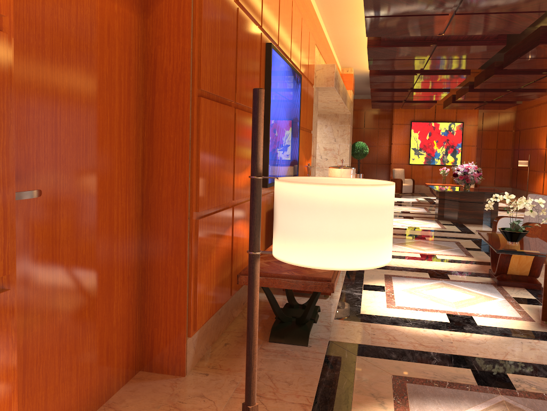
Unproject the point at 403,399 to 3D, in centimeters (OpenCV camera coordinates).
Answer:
(80, 131, 293)

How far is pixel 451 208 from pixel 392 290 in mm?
6388

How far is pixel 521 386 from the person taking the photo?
3141 mm

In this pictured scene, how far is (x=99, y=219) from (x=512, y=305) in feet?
13.8

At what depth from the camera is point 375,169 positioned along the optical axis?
21.6 m

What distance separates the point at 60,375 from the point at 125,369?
69 centimetres

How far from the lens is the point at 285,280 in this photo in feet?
11.3

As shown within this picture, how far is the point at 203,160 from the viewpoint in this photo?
124 inches

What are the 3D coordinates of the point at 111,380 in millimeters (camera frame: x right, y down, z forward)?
(-973, 1167, 2850)

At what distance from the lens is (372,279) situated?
18.7ft

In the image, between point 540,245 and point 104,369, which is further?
point 540,245

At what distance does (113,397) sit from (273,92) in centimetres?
322

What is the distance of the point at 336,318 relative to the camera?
433 cm

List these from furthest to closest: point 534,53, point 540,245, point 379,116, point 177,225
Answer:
point 379,116 → point 534,53 → point 540,245 → point 177,225

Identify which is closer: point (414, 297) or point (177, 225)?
point (177, 225)

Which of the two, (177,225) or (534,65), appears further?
(534,65)

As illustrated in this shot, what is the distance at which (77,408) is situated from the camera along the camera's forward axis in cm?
252

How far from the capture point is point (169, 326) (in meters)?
3.13

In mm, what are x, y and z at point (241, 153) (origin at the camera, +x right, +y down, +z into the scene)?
(-276, -278, 4036)

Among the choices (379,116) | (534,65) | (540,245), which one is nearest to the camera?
(540,245)

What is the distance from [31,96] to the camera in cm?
209

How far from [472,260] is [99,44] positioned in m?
6.11

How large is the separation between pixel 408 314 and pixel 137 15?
3.47 m
